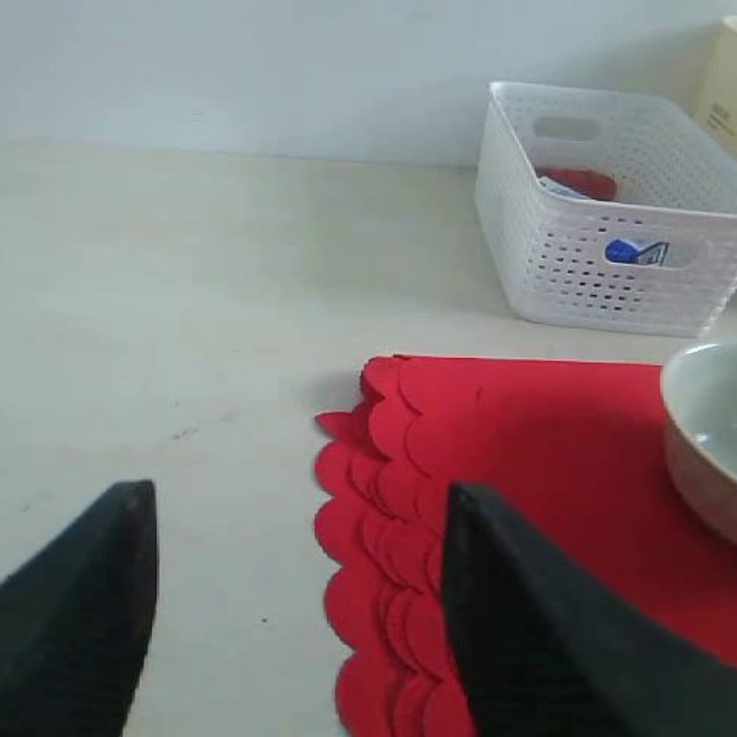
If this photo were flipped horizontally, which side would the bowl at (727, 392) be on, right or left? Left
Suppose a fan blew on the bowl at (727, 392) from the side that faces the centre of the picture. Which way would it get pushed, right or left? Right
For someone standing in front of the camera and facing it, is the red cloth at (559, 433) to their right or left? Left
